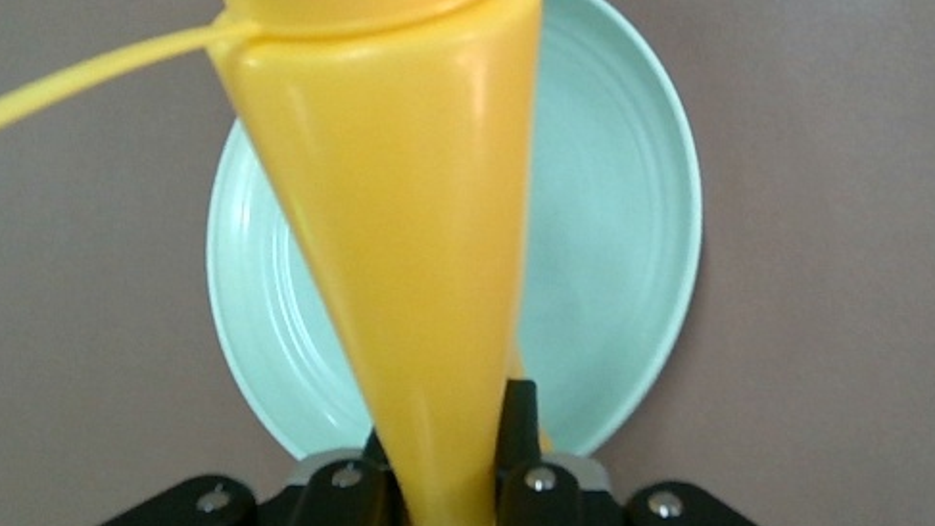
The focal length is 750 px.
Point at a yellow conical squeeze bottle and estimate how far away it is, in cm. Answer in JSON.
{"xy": [381, 89], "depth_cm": 8.8}
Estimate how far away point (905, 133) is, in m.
0.24
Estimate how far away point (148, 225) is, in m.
0.35
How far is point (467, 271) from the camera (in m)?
0.10
